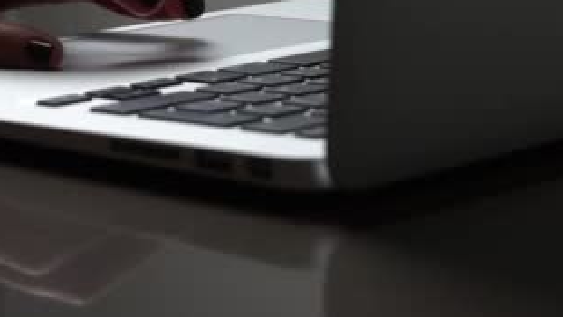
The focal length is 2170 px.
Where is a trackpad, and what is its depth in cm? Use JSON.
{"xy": [189, 42], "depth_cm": 79.1}
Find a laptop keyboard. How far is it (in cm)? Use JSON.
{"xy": [227, 96], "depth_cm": 63.4}
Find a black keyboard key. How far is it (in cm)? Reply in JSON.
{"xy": [201, 118], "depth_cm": 59.9}
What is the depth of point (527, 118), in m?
0.61
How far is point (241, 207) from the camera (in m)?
0.57
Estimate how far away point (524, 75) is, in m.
0.60
